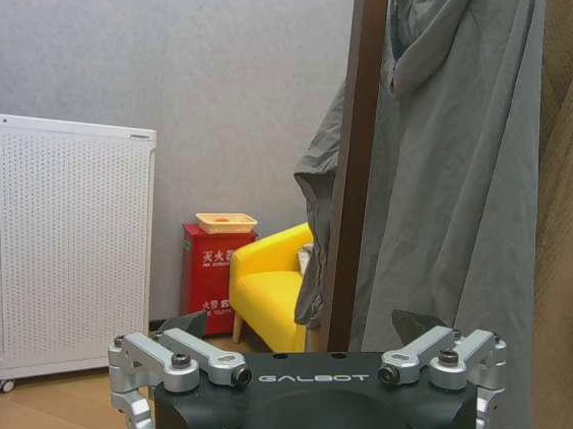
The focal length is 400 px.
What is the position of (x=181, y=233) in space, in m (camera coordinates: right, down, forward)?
(-0.561, 0.105, 2.132)

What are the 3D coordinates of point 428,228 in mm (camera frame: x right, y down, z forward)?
(206, 21, 586)

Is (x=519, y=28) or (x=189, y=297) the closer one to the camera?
(x=519, y=28)

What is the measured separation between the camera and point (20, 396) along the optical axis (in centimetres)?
157.1

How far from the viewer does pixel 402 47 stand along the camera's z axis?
659 millimetres

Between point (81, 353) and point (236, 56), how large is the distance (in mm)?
1598

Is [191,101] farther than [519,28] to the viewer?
Yes

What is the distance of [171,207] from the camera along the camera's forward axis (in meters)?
2.087

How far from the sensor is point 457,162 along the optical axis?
1.801ft

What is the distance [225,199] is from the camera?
2.211 meters

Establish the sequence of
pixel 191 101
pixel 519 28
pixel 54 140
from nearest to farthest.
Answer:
pixel 519 28 < pixel 54 140 < pixel 191 101

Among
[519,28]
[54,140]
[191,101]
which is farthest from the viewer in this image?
[191,101]

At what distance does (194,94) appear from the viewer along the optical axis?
2040 mm

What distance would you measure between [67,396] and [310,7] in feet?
7.345

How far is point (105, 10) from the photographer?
5.889ft

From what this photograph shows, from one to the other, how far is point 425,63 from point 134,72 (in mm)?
1652

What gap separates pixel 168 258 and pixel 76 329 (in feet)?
1.958

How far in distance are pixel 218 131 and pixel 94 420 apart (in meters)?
1.435

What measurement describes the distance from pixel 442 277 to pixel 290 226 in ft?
6.255

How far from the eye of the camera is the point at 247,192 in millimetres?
2262

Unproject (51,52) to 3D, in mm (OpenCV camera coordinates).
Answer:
(-1018, -703, 1729)

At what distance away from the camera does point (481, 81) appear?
1.721 feet

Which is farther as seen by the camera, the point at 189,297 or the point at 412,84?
the point at 189,297
